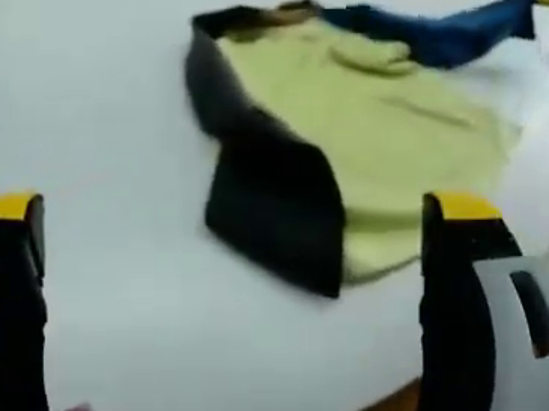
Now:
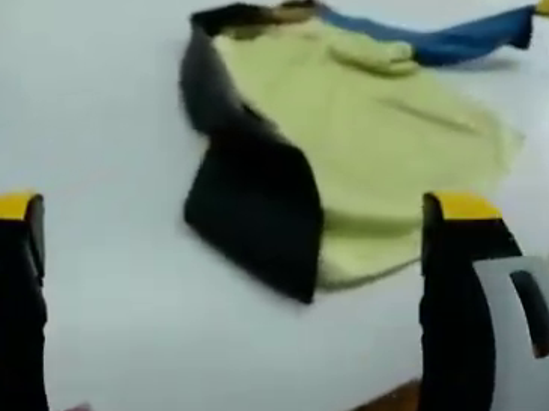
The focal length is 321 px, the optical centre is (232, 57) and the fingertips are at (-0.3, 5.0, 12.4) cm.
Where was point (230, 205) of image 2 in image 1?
[246, 207]
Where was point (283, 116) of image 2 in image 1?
[293, 116]
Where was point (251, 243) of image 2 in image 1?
[273, 243]
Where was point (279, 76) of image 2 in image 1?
[283, 77]
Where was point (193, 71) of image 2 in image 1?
[199, 74]
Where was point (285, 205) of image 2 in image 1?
[299, 206]
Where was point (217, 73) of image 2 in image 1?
[224, 75]
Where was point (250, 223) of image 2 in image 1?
[271, 223]
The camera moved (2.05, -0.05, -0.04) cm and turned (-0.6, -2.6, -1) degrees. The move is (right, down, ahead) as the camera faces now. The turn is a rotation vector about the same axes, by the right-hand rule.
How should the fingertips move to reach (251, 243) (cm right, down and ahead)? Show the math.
In image 1: (273, 243)
Lens distortion: too large to triangulate
Depth ~ 17.8 cm
Right of the camera ~ 1.2 cm
Down from the camera ~ 11.7 cm
Offset = (right, down, depth) - fingertips = (1.2, 11.7, 17.8) - (-0.3, 5.0, 12.4) = (1.5, 6.7, 5.4) cm
Would closing now pinch that exact spot? no
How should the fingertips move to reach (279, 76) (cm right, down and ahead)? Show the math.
In image 1: (283, 77)
Lens distortion: small
Corrected for the turn = (283, 77) rotated by (0.6, 2.6, 1) degrees = (298, 75)
Parallax in x = 298 - 279 = 19 px
Pixels from centre = 298 - 232 = 66 px
Depth = (focal length * move right - pixels from centre * move ahead) / parallax = (321 * 2.05 - 66 * (-0.04)) / 19 = (658.05 - (-2.64)) / 19 = 660.69 / 19 = 34.8 cm
Right of the camera = (x - centre x) * depth / focal length = (279 - 232) * 34.8 / 321 = 5.1 cm
Down from the camera = (y - centre y) * depth / focal length = (76 - 57) * 34.8 / 321 = 2.1 cm
Offset = (right, down, depth) - fingertips = (5.1, 2.1, 34.8) - (-0.3, 5.0, 12.4) = (5.4, -2.9, 22.4) cm
Would closing now pinch that exact spot? no
